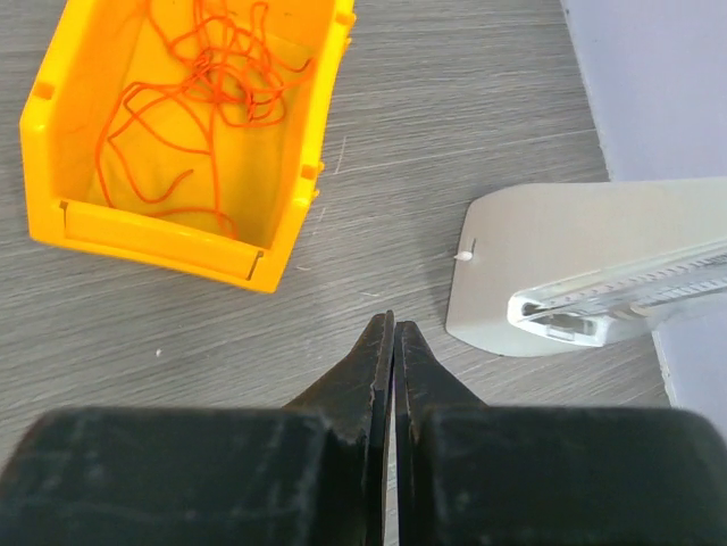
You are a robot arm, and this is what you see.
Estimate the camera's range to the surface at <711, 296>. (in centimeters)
21.3 centimeters
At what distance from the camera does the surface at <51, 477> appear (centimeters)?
3.3 centimeters
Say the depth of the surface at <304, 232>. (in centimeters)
32.1 centimeters
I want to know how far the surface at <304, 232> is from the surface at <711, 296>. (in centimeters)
22.9 centimeters
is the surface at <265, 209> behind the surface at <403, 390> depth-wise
yes
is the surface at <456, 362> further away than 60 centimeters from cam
no
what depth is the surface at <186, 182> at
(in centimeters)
30.0 centimeters
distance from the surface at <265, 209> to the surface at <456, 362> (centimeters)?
16.5 centimeters
